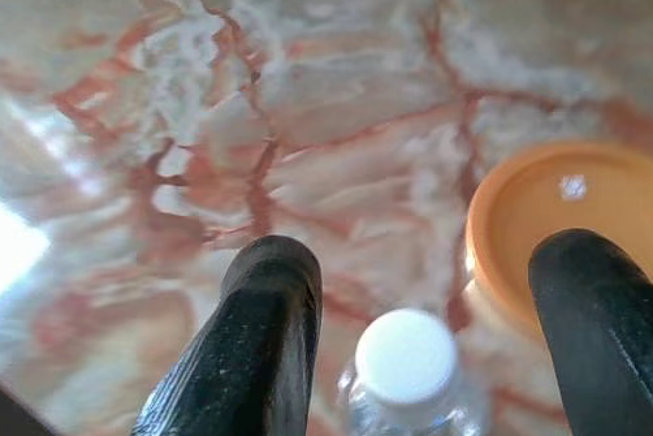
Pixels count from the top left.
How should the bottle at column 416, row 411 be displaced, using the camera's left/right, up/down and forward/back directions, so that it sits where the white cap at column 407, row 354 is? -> Left by 0.3 cm; up by 1.6 cm; forward by 0.2 cm.
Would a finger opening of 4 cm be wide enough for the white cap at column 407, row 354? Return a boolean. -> True
